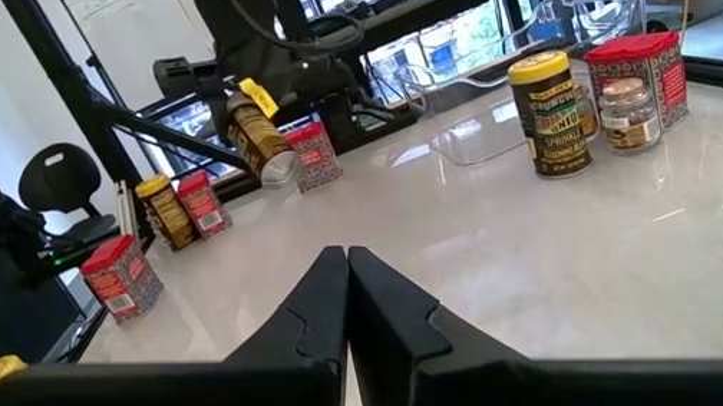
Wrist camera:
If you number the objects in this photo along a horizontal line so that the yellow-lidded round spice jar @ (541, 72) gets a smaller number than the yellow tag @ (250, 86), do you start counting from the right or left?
Right.

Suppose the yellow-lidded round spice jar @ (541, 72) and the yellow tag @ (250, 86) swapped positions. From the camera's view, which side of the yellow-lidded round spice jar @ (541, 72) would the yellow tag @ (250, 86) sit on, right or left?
Right.

